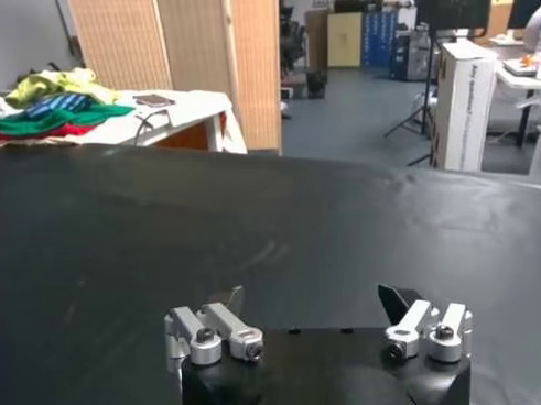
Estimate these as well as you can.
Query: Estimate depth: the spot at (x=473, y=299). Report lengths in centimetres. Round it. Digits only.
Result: 30
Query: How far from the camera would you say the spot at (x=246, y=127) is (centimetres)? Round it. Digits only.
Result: 264
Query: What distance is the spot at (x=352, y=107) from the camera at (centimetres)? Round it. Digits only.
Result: 431
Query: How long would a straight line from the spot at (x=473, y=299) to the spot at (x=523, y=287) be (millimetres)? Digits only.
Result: 52
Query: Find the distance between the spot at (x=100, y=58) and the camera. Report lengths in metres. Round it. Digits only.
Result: 2.29
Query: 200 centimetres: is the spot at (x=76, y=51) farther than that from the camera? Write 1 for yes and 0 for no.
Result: 1
